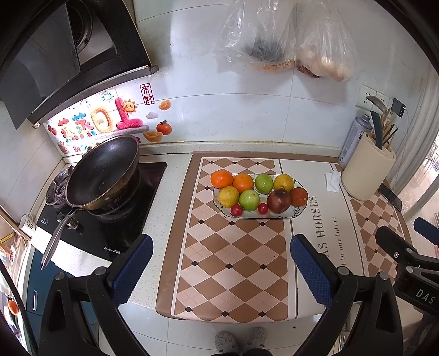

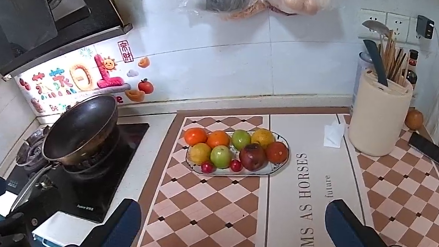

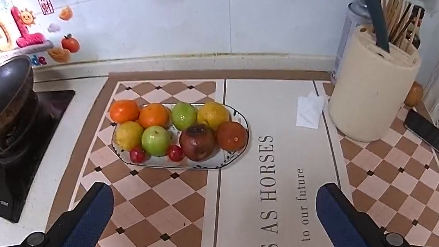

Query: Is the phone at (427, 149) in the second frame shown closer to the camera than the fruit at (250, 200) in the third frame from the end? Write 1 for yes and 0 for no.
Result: 0
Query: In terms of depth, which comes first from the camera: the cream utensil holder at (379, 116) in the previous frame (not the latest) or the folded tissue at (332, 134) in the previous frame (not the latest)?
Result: cream utensil holder
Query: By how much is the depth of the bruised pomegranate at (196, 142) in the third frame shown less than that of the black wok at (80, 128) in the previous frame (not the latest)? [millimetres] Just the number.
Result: 292
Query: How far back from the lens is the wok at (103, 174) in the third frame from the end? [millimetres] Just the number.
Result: 517
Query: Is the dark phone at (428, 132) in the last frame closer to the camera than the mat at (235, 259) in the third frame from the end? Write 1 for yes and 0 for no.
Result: 0
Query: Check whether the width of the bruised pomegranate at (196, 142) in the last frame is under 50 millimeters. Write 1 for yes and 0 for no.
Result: 0
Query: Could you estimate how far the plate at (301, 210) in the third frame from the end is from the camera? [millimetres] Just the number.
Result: 431
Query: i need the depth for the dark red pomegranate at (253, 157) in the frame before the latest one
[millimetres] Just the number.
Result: 555
